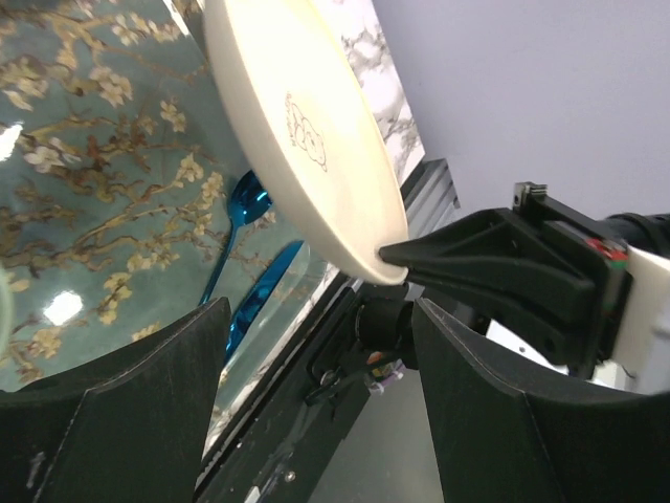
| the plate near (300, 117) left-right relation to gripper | Left. |
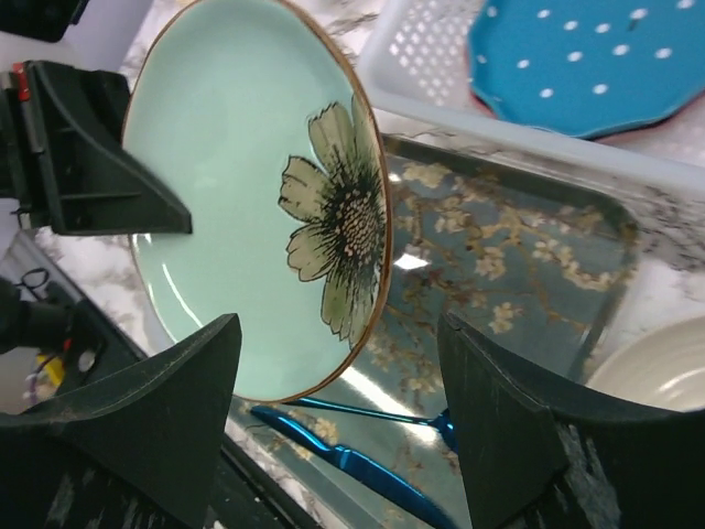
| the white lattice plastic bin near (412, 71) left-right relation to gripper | Right. |
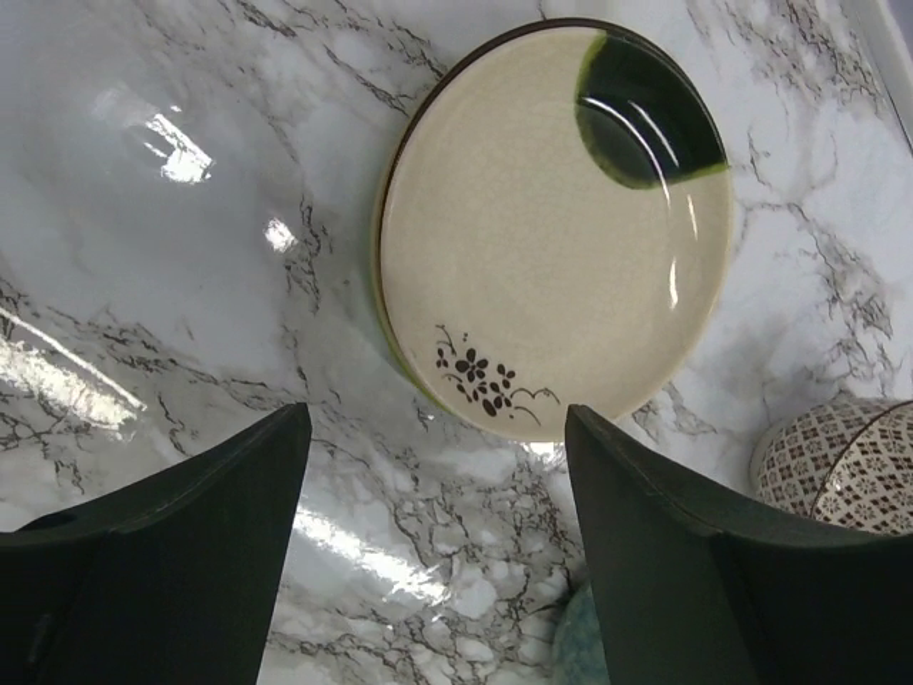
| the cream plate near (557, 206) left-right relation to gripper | Right. |
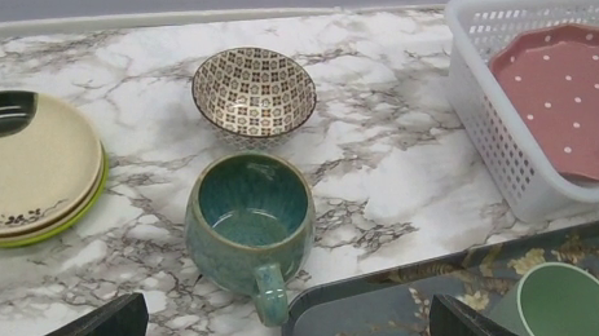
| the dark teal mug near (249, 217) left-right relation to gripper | Left. |
